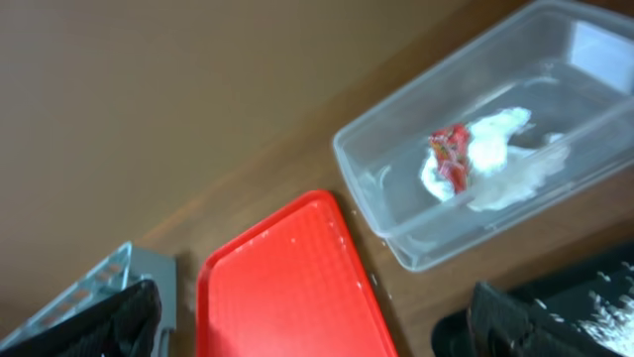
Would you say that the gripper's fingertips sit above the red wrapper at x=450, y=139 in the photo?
No
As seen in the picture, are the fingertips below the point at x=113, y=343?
No
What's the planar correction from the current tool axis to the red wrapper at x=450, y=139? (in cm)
Right 18.3 centimeters, down 6.3 centimeters
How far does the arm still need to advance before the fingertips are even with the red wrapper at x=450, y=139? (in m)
0.350 meters
